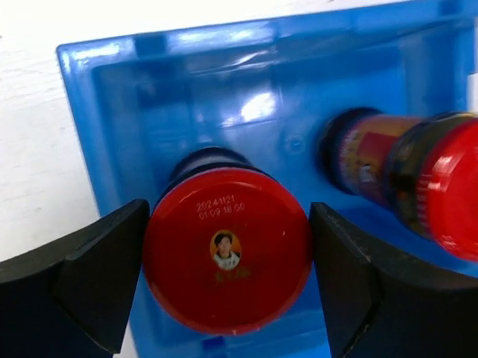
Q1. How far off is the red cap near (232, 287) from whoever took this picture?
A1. 13.0 cm

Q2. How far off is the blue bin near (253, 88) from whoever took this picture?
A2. 25.8 cm

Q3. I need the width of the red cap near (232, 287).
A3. 6.1 cm

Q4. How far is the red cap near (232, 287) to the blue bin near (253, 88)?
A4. 16.5 cm

